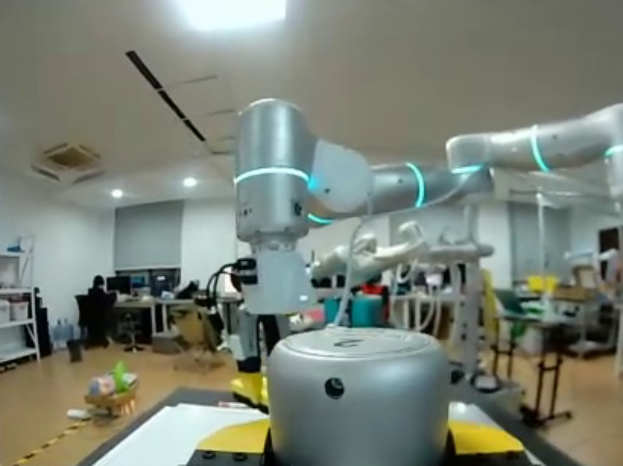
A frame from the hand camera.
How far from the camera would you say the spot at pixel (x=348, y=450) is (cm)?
Roughly 6.1 cm.
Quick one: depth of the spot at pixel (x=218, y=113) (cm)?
Roughly 298.5 cm.
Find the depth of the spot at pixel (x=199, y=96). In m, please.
Roughly 2.631 m.
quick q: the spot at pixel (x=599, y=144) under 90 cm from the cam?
Yes.
